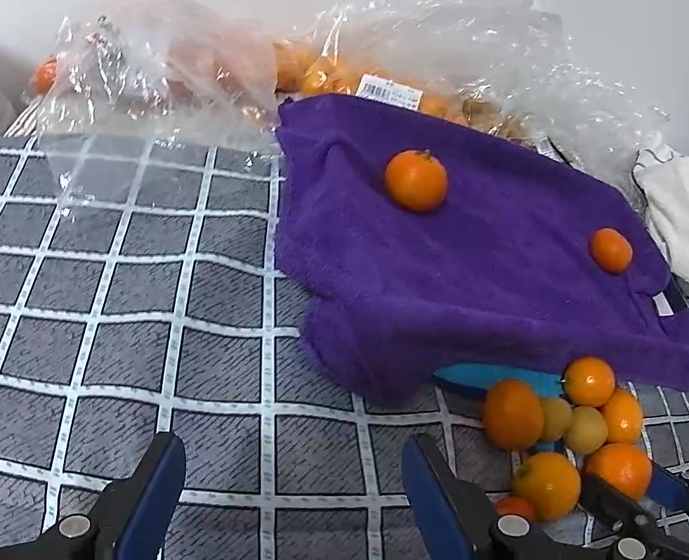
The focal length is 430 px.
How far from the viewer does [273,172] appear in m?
0.278

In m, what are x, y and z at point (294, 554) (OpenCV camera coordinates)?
(-0.016, 0.101, 0.137)

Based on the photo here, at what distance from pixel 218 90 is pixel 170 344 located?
198 mm

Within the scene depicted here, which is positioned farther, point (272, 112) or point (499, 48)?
point (499, 48)

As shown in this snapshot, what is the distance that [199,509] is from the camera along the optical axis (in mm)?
137

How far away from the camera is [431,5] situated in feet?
1.235

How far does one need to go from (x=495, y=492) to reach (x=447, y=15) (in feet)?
1.419

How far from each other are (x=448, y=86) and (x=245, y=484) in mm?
419

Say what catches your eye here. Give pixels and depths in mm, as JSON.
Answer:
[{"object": "checked cloth", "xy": [55, 335], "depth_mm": 164}]

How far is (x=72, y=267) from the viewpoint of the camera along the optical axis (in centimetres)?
19.1

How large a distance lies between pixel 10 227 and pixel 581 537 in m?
0.357

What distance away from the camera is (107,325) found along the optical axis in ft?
0.576

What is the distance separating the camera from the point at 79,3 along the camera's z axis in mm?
332

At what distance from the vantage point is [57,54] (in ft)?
0.821

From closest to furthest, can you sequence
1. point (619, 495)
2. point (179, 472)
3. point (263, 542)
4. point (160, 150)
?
point (179, 472) → point (263, 542) → point (619, 495) → point (160, 150)

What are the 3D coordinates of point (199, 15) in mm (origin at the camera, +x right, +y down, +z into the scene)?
(-116, -235, 310)

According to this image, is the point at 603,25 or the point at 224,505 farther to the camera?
the point at 603,25

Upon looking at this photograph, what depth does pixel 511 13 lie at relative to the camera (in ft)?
1.302
